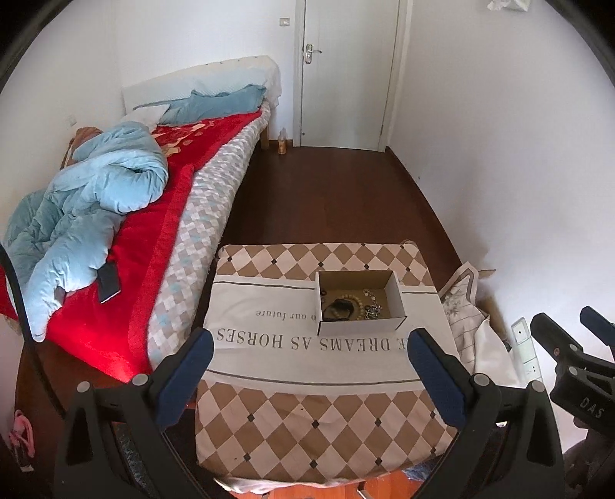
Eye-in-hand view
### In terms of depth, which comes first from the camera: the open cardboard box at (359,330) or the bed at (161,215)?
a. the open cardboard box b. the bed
a

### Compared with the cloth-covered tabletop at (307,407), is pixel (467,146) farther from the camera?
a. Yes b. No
a

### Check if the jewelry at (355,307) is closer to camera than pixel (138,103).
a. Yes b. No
a

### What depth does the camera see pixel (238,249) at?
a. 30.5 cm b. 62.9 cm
b

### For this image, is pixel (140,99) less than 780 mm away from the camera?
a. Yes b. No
b

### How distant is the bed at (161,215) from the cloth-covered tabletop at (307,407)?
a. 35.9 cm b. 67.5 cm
b

